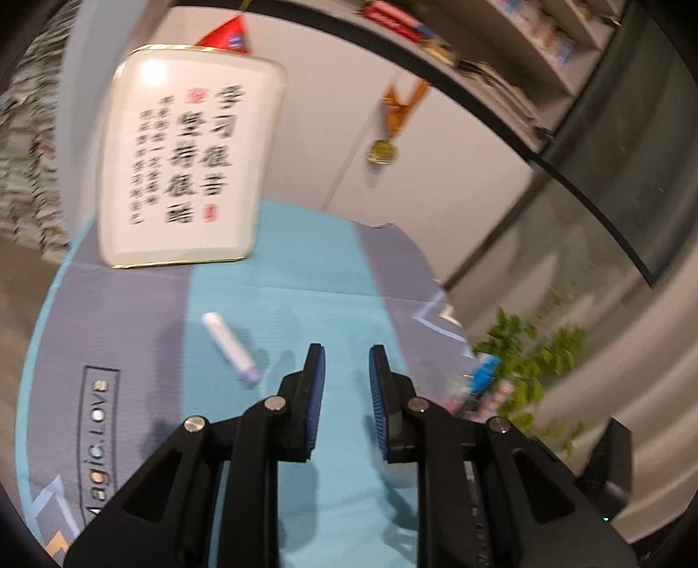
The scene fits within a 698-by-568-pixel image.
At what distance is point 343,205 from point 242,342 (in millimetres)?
497

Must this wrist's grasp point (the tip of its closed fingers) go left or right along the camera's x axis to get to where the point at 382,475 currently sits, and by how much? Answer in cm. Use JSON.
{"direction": "right", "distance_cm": 3.0}

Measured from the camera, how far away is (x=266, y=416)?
2.79 inches

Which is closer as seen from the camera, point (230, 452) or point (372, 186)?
point (230, 452)

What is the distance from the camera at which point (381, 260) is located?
0.448 m

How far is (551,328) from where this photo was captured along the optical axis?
599 mm

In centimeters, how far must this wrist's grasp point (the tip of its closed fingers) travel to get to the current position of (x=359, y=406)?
15.1

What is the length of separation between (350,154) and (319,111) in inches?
4.89

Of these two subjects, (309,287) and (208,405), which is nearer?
(208,405)

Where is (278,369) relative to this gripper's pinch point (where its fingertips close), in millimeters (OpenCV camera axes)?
(-68, 46, 111)

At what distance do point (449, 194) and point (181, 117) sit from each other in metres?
0.659

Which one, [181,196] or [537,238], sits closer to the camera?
[181,196]

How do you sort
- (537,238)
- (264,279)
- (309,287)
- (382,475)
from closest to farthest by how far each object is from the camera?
(382,475), (264,279), (309,287), (537,238)

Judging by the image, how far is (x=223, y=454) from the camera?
6.3 centimetres

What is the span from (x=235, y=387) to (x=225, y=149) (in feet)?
0.776

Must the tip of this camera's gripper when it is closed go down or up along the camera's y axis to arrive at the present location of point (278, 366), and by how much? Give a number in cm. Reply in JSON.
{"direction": "down", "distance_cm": 4.3}

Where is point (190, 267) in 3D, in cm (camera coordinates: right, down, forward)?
(-18.0, -2.0, 26.2)

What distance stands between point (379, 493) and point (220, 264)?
0.972 feet

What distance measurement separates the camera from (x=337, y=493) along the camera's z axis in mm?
180

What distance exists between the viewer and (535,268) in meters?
0.686

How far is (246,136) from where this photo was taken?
240 mm

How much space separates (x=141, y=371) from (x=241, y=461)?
0.639 ft

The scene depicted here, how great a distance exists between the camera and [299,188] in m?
0.600

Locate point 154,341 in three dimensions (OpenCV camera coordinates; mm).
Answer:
(-180, 51, 193)

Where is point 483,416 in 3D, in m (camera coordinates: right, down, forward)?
(0.109, 0.108, 0.182)

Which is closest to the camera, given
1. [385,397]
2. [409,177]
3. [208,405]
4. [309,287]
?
[385,397]

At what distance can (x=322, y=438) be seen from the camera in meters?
0.214
